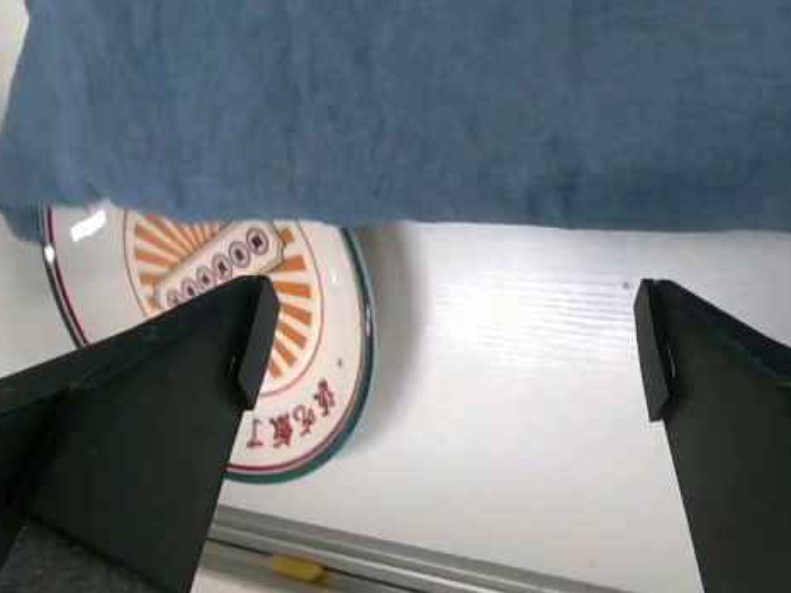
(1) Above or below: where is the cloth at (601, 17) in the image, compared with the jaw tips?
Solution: above
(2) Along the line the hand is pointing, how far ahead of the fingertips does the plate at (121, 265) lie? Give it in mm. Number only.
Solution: 117
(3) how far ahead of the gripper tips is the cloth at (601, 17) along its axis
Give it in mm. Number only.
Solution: 105
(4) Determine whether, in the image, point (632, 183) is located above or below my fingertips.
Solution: above
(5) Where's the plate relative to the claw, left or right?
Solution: left
